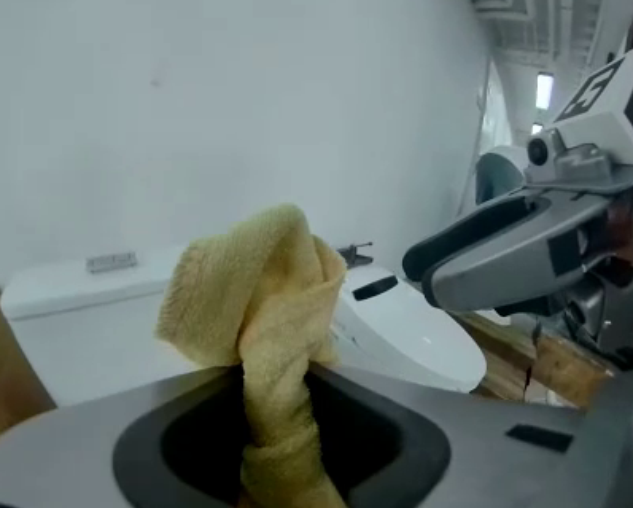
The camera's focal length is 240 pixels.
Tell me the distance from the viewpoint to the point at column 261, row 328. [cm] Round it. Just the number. 9
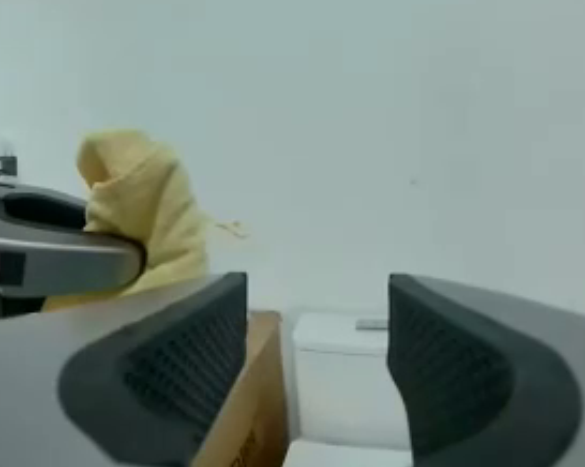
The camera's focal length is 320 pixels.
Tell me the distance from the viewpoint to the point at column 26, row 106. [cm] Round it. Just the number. 124
